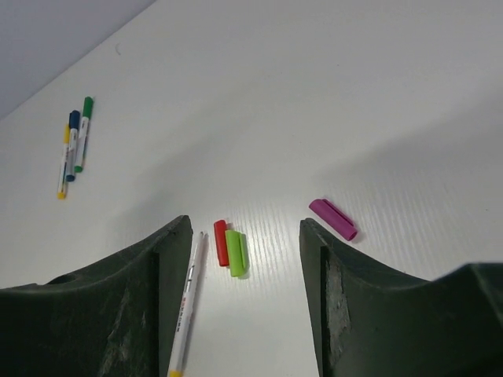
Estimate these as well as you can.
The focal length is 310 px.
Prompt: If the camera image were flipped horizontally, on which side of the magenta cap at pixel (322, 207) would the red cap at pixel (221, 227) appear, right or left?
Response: right

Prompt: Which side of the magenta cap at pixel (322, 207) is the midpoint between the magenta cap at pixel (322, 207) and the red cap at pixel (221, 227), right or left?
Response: left

